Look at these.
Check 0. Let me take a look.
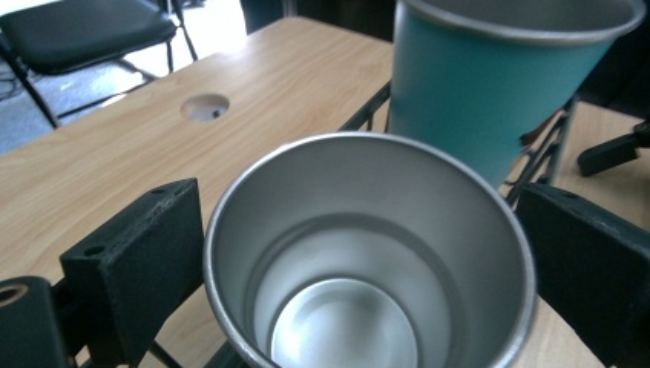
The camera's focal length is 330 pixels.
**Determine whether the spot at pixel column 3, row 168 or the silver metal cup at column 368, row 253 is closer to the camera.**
silver metal cup at column 368, row 253

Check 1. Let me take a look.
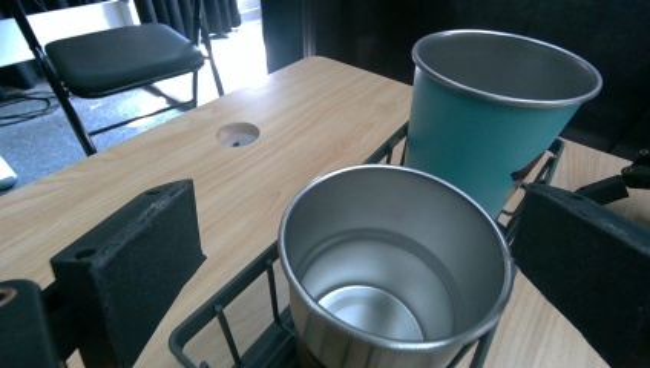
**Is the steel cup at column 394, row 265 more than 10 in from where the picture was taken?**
no

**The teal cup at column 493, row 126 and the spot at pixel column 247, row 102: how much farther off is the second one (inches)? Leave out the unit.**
11.8

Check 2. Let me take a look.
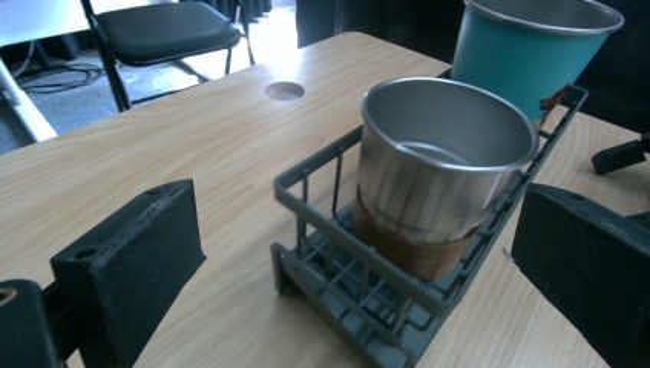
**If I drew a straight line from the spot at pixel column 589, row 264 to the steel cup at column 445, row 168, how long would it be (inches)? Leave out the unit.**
2.3

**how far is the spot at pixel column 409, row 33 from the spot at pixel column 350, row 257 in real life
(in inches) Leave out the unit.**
54.0

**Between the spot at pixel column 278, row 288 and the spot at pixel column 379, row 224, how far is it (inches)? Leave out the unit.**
3.7

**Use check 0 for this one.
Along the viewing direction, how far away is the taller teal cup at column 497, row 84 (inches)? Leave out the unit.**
4.3

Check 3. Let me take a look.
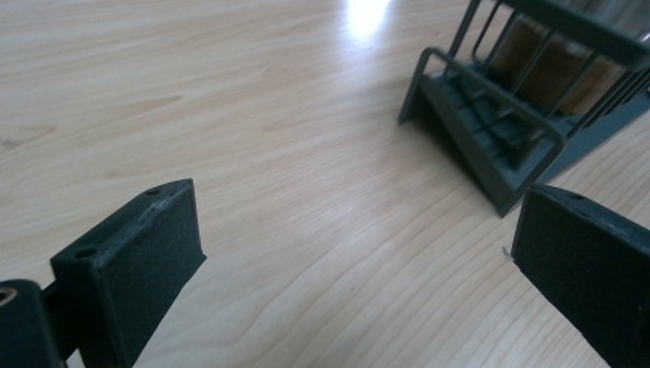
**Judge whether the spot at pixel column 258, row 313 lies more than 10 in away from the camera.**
no

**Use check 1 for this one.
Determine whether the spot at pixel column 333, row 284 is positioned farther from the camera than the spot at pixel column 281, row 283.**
no

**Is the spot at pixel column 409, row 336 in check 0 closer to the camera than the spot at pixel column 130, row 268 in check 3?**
no

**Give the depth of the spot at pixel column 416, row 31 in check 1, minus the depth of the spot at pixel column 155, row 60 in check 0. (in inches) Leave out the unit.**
-15.9

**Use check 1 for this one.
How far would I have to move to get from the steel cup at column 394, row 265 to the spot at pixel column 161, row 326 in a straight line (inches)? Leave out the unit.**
6.2

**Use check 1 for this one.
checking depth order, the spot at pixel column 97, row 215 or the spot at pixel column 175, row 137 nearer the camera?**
spot at pixel column 97, row 215

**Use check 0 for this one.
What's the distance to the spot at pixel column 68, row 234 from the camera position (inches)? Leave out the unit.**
9.2

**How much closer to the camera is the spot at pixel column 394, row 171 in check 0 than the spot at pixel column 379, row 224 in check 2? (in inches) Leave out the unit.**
2.0

